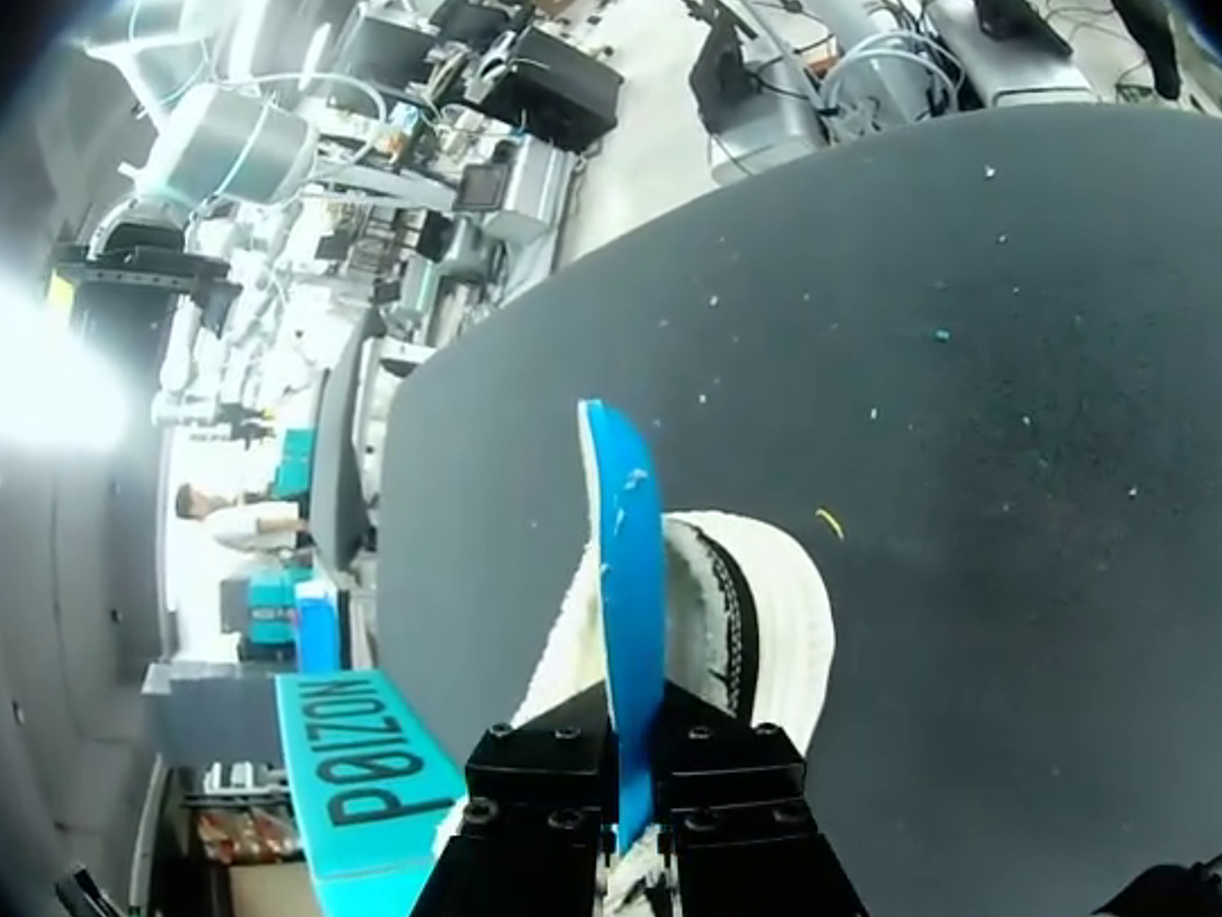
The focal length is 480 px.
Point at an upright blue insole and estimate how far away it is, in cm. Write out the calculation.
Pixel: (622, 572)
Endpoints: (603, 624), (666, 619)
Apparent span = sqrt((666 - 603)**2 + (624 - 619)**2) = 63 px
Actual span ~ 1.3 cm
Depth = focal length * actual span / apparent span = 480 * 1.3 / 63 = 9.9 cm
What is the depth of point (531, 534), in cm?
27.5
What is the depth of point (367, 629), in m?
1.163
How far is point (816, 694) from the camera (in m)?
0.136
